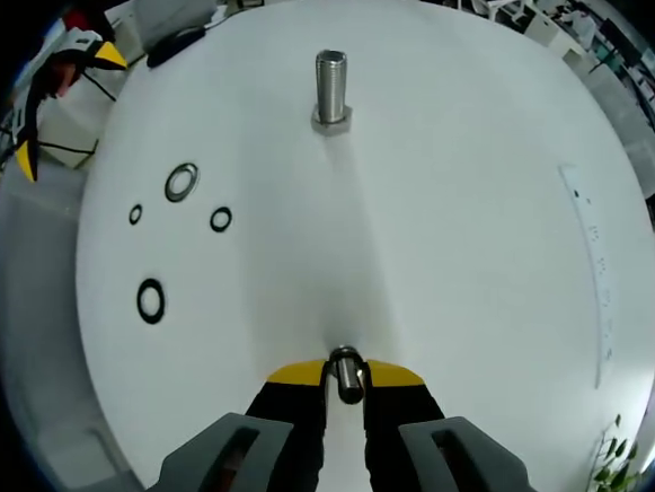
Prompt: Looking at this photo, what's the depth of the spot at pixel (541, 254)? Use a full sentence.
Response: The spot at pixel (541, 254) has a depth from the camera of 144 millimetres.

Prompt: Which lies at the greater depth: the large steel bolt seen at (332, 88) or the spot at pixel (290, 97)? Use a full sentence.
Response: In terms of distance to the camera, between the large steel bolt seen at (332, 88) and the spot at pixel (290, 97) the larger belongs to the spot at pixel (290, 97).

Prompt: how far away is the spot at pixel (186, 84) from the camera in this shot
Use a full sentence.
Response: In camera coordinates, the spot at pixel (186, 84) has a depth of 200 millimetres.

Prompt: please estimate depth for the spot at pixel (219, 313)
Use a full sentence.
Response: Relative to the camera, the spot at pixel (219, 313) sits at a depth of 141 millimetres.

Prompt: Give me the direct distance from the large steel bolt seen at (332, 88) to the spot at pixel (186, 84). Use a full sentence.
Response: The actual distance between the large steel bolt seen at (332, 88) and the spot at pixel (186, 84) is close to 208 millimetres.

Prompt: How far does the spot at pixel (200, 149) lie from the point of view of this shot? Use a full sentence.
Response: The camera is separated from the spot at pixel (200, 149) by 172 millimetres.

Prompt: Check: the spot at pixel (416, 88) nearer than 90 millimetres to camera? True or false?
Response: false

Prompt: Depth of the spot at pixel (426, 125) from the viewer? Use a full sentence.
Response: The distance from the camera to the spot at pixel (426, 125) is 172 millimetres.

